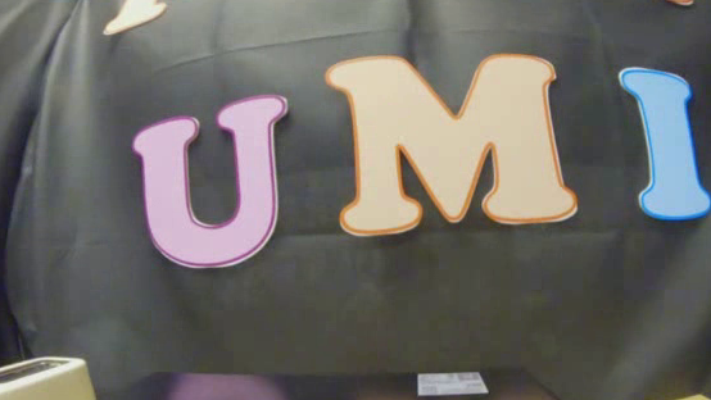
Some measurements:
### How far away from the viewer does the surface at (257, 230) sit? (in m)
0.614

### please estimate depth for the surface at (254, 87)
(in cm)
66.0

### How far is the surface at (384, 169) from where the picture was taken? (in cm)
59.5

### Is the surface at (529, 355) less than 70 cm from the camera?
yes

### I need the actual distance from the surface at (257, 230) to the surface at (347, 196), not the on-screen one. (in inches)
5.7

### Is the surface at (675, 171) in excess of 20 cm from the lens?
yes

